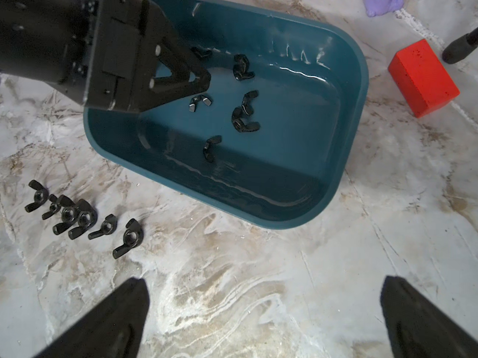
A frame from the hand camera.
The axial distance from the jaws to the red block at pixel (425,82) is 160 millimeters.
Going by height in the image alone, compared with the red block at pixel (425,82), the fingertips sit lower.
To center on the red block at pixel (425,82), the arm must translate right.
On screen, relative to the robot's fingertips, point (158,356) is lower.
